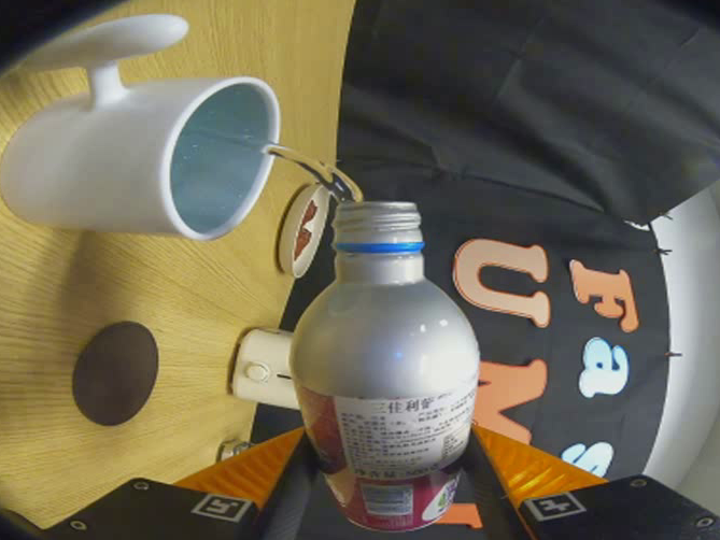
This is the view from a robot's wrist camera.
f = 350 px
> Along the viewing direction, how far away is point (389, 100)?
It's about 82.7cm away.
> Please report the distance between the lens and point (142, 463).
That's 24.2cm.
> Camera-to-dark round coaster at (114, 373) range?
Roughly 20.1cm from the viewpoint.
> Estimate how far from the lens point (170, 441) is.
Roughly 30.3cm.
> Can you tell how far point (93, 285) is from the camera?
Roughly 17.1cm from the viewpoint.
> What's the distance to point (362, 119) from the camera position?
89.4cm from the camera.
